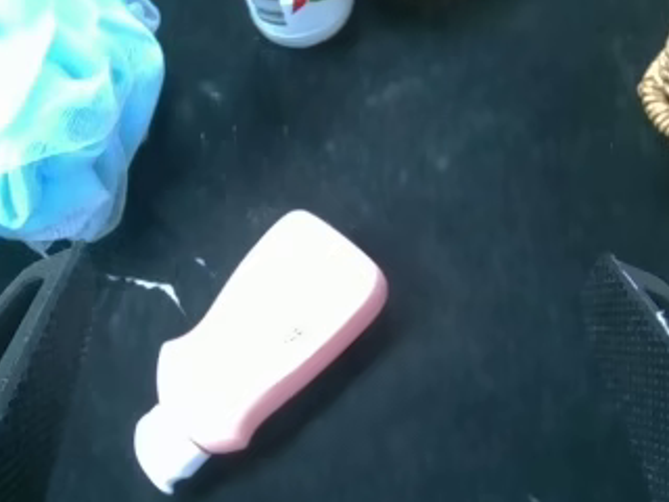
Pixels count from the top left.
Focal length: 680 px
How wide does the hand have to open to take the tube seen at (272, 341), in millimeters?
~46mm.
